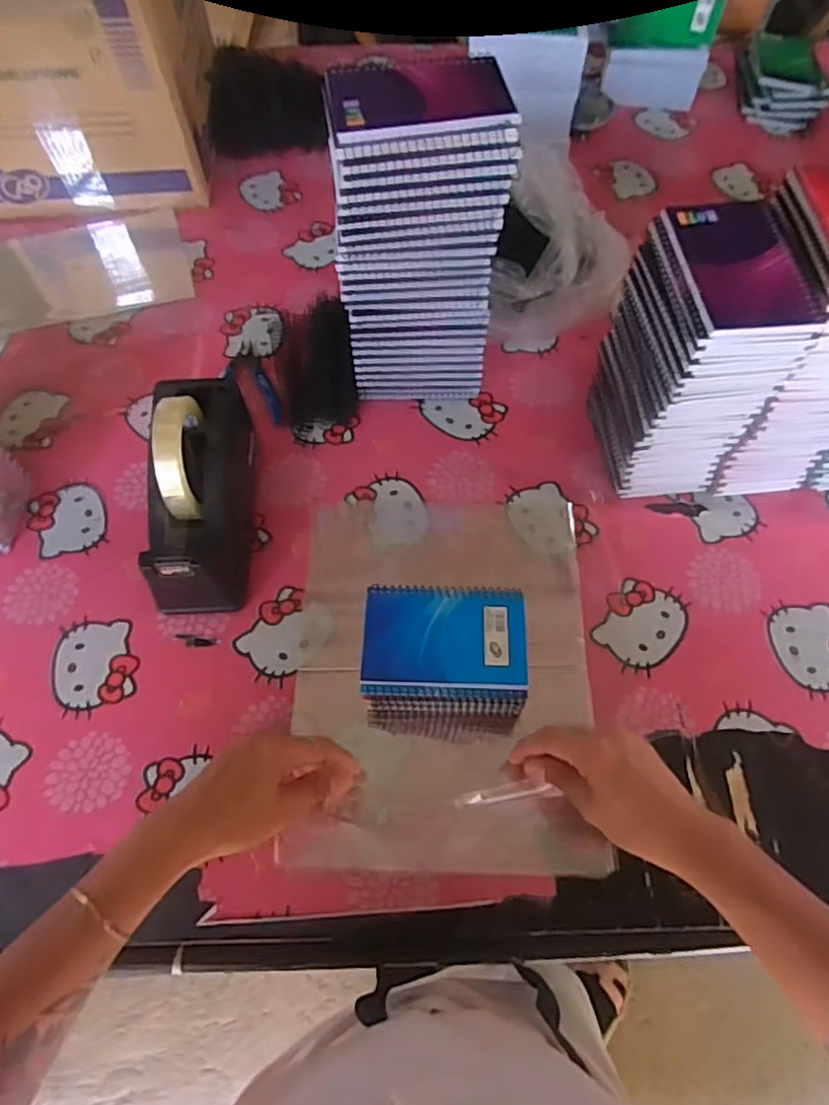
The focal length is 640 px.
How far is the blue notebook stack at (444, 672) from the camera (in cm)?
53.3
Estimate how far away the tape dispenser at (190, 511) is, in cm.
58.3
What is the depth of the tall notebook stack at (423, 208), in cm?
59.7
